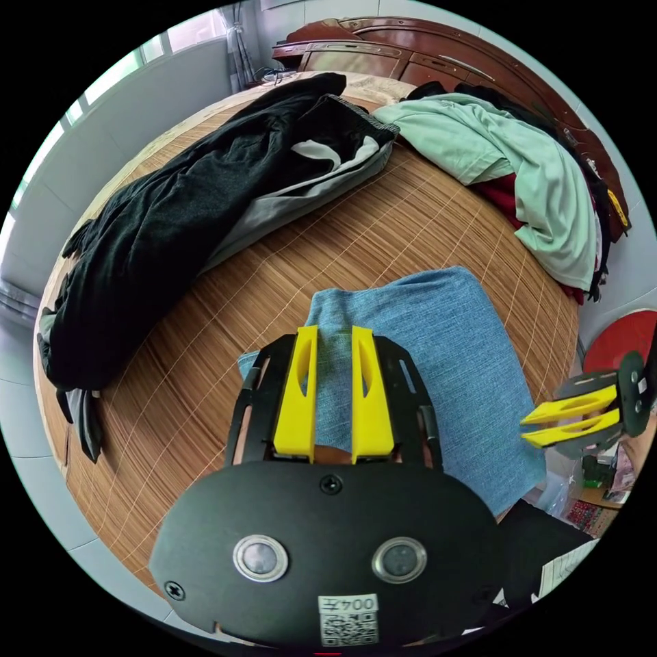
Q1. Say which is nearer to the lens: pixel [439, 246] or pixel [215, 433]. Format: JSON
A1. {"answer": "pixel [215, 433]"}

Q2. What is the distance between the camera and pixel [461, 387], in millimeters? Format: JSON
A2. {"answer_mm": 185}

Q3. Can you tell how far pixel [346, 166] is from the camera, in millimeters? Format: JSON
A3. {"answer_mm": 257}

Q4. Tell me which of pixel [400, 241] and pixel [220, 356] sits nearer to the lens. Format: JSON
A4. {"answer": "pixel [220, 356]"}

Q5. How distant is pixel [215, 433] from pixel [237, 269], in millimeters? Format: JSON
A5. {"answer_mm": 243}

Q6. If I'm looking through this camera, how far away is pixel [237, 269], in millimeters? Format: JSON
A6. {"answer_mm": 268}

